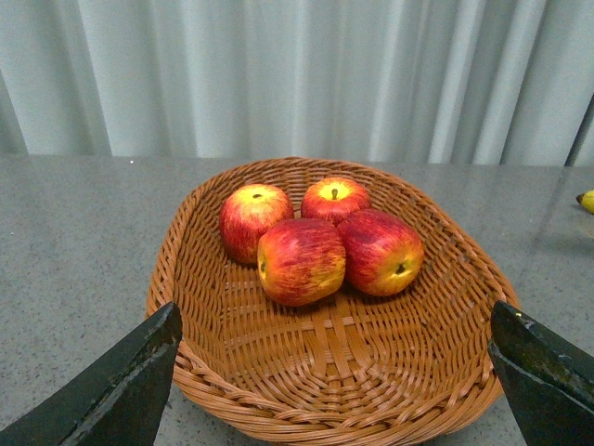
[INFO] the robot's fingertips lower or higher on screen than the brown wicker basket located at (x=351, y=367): higher
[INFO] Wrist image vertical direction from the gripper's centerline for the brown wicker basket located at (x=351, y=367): down
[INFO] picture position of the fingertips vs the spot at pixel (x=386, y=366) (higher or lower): higher
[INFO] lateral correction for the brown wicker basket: 3 centimetres to the right
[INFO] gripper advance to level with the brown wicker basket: 9 centimetres
